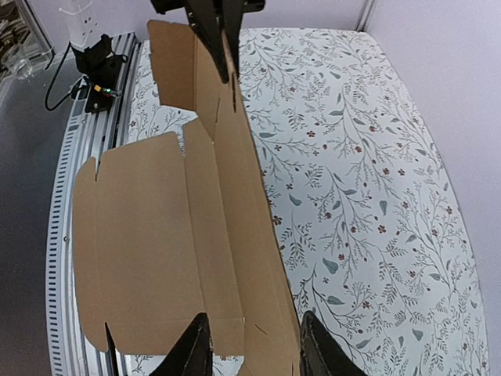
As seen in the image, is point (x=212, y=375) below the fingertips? Yes
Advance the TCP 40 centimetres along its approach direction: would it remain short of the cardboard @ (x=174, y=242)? No
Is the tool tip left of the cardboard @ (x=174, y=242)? No
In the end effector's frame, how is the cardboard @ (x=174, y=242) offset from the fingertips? Left by 12.4 centimetres; down by 16.8 centimetres; forward by 27.7 centimetres
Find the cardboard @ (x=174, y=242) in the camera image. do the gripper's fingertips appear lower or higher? Lower
